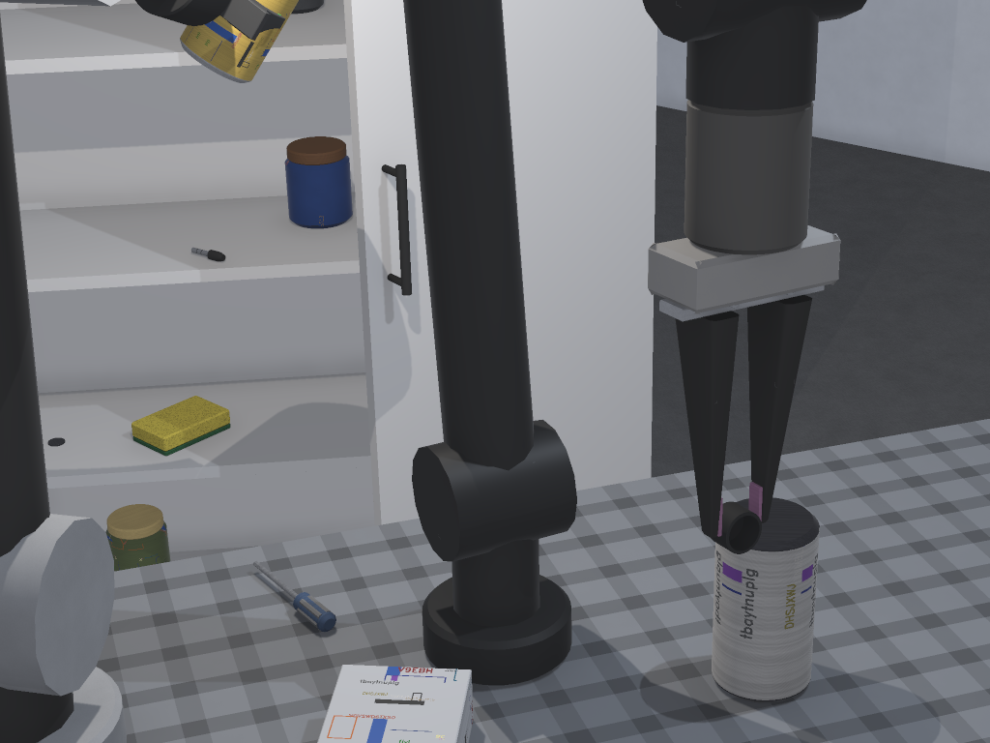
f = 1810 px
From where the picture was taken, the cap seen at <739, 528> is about 3.0 feet away.
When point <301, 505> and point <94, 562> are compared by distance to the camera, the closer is point <94, 562>.
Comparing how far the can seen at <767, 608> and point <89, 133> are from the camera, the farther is point <89, 133>.
